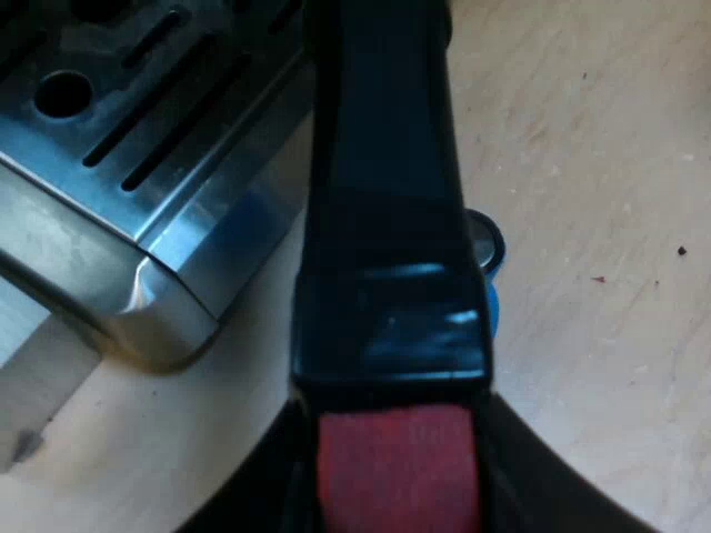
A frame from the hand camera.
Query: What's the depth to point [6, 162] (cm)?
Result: 22 cm.
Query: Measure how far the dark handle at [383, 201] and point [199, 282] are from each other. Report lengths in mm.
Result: 141 mm.
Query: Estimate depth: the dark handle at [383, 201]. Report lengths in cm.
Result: 9 cm.
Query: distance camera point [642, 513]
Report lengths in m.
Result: 0.24 m.
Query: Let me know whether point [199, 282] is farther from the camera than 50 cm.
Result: No.
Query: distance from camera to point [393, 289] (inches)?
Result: 3 in.
